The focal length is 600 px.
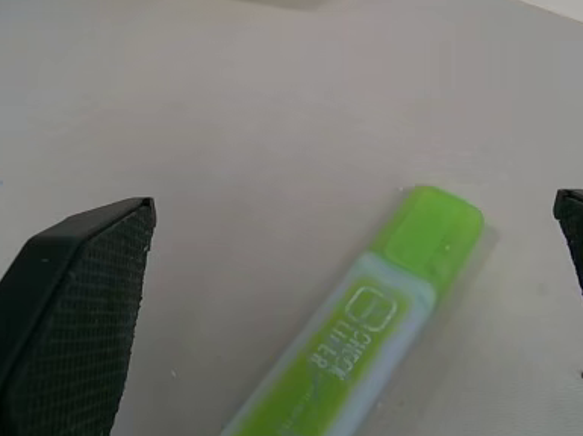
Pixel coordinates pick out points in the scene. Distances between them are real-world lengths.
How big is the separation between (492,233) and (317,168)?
0.065 m

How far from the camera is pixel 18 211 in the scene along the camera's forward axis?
0.207 meters

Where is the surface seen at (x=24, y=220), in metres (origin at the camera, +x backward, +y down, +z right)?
(-0.204, 0.000, -0.090)

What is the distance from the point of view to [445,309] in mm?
181

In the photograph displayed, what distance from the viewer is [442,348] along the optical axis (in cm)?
17.3

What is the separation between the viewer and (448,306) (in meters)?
0.182

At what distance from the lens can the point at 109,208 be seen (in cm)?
9.4

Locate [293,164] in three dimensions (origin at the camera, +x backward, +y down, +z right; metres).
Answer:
(-0.218, -0.020, 0.001)

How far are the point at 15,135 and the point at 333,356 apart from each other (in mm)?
155

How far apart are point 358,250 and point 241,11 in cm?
14.9

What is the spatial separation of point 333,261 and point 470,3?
6.93 inches

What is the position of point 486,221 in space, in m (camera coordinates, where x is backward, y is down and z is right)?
(-0.202, 0.001, 0.066)

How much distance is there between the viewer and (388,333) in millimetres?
161

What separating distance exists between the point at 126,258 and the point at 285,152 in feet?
0.454

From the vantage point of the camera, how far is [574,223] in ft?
0.317

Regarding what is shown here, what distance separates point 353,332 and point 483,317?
0.146ft

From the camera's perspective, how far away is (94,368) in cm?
7.7

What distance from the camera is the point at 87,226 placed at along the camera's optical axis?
8.1 centimetres
